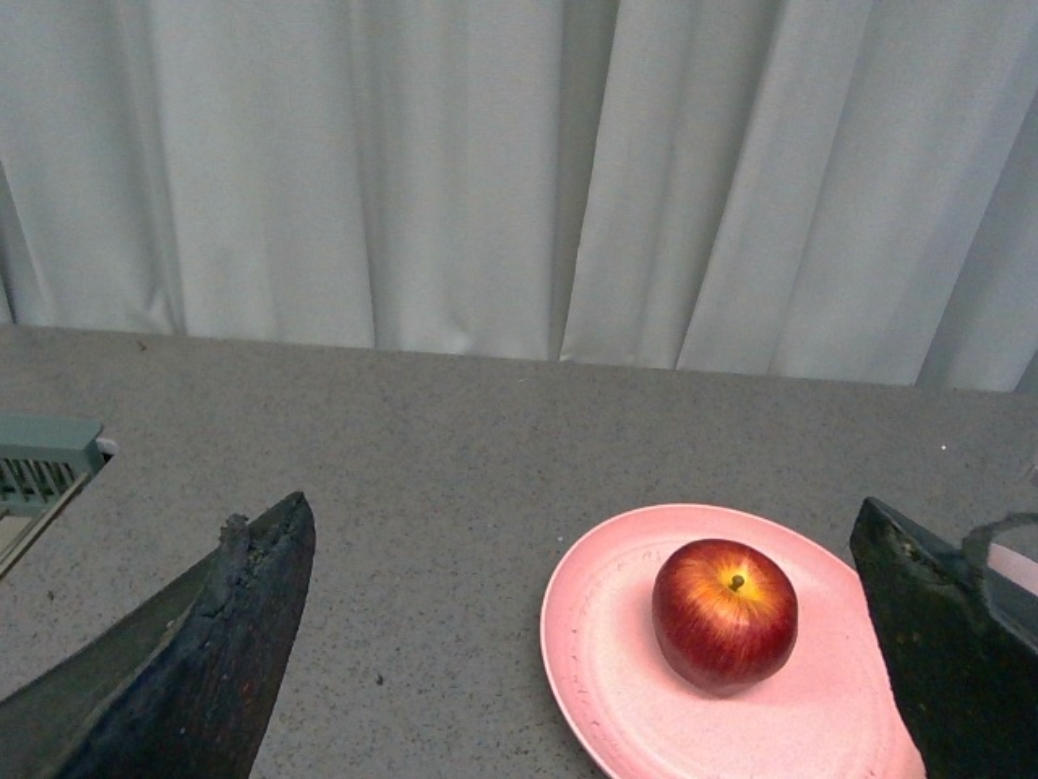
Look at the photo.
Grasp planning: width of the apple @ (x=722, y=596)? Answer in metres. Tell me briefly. Looks like 0.077 metres.
